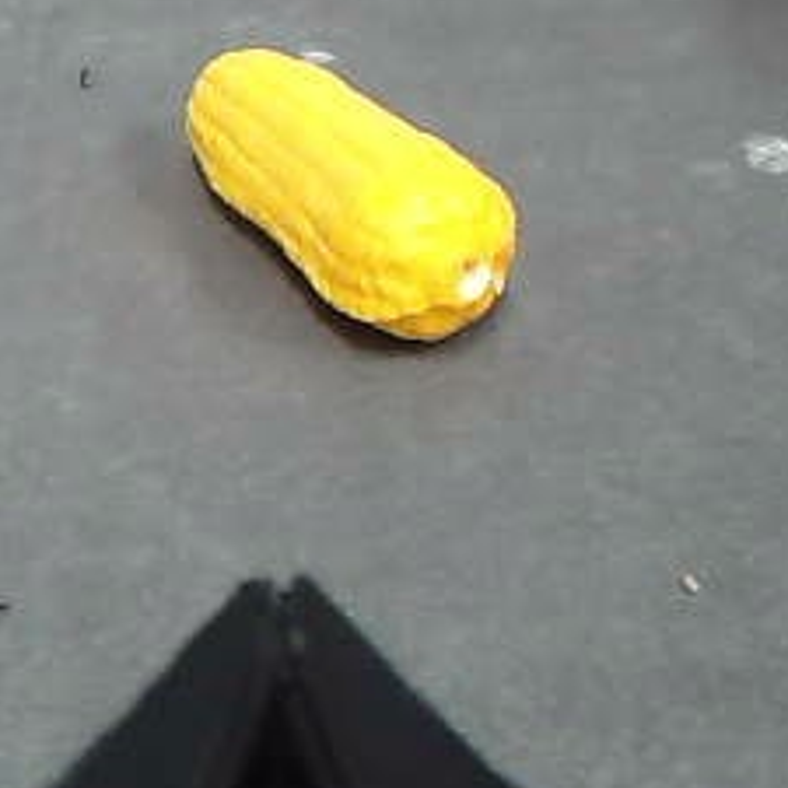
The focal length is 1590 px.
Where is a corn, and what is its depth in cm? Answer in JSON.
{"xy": [394, 222], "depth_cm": 35.5}
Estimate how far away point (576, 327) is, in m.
0.379
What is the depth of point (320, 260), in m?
0.371
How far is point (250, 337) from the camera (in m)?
0.379
